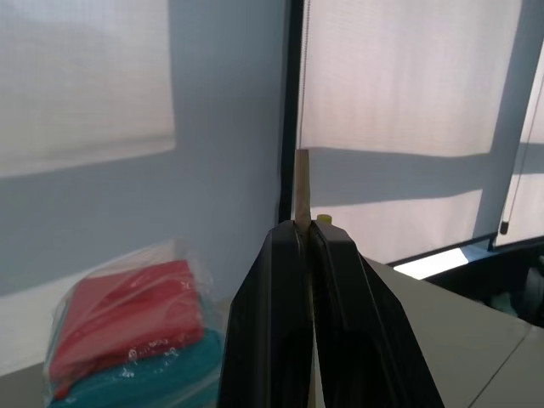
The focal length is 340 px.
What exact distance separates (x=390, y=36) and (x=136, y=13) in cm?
59.9

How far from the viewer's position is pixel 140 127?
62.1 centimetres

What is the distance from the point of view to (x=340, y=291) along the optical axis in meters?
0.066

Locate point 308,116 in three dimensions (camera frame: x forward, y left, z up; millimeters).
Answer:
(789, -87, 210)

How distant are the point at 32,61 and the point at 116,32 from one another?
13.8cm

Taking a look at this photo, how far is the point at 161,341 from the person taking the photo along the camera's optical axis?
390 millimetres

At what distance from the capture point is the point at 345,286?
6.7cm

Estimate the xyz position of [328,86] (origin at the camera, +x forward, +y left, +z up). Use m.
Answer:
(0.793, -0.134, 0.285)

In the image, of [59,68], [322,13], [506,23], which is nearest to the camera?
[59,68]

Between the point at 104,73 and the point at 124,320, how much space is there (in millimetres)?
413

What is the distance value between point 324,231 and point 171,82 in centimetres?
62.8

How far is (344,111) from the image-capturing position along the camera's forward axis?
83.1 cm

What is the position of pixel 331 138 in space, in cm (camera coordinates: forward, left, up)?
(83.3, -14.7, 16.9)

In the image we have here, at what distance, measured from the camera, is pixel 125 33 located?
22.21 inches

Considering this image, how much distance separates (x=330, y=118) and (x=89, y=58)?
20.56 inches

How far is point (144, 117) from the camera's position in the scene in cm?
62.1

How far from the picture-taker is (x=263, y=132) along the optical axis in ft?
2.527

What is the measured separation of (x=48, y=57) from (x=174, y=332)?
0.474m

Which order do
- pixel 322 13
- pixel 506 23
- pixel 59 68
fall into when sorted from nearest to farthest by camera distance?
pixel 59 68, pixel 322 13, pixel 506 23

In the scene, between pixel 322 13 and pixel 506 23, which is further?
pixel 506 23

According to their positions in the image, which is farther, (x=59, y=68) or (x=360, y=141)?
(x=360, y=141)

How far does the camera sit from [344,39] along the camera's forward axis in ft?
2.549

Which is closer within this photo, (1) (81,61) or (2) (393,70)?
(1) (81,61)
